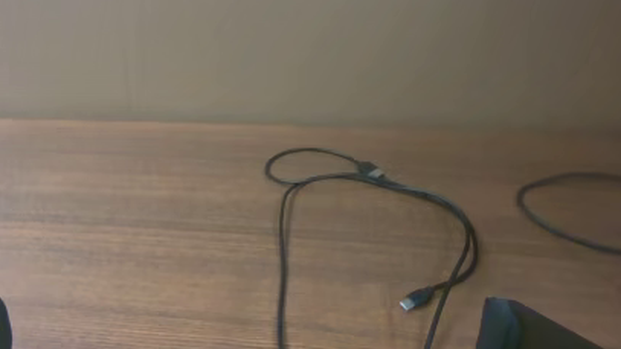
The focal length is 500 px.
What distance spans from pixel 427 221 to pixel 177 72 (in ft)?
1.156

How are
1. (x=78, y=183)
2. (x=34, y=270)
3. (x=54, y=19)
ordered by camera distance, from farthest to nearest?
1. (x=54, y=19)
2. (x=78, y=183)
3. (x=34, y=270)

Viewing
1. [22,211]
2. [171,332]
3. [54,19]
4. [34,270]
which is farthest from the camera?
[54,19]

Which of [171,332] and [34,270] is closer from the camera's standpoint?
[171,332]

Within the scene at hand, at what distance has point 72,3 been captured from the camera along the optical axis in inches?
21.96

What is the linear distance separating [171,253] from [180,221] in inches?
1.82

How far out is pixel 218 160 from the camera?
53.8cm

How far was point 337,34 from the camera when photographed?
586mm

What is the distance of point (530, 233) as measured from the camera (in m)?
0.446

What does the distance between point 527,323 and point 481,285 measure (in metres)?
0.315

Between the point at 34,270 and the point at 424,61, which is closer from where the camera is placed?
the point at 34,270

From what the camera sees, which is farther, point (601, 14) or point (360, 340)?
point (601, 14)

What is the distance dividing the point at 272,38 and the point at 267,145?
13.0 centimetres

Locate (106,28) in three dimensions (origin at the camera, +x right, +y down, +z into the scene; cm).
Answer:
(-25.2, -18.0, 57.4)

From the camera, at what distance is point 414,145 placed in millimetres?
589

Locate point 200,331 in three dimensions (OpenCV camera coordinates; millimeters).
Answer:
(-74, 104, 330)

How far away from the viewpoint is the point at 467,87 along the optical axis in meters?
0.621

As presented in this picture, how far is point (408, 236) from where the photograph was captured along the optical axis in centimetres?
43.4

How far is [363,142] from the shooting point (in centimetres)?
58.8

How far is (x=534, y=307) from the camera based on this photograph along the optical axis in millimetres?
370

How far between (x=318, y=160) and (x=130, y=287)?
0.253 metres

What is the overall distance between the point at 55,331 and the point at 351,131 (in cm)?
39.8

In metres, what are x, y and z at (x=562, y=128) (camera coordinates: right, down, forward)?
(0.306, -0.058, 0.642)
